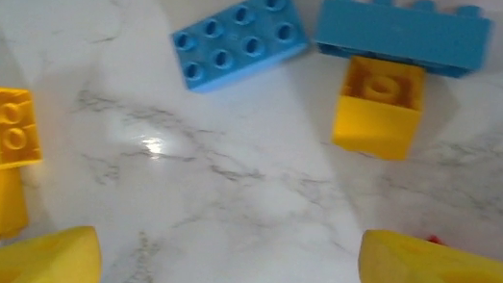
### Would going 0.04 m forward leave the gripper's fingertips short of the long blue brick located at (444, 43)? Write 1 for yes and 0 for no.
1

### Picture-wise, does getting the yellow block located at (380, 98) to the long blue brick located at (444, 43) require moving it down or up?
up

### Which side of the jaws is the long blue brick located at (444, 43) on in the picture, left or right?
right

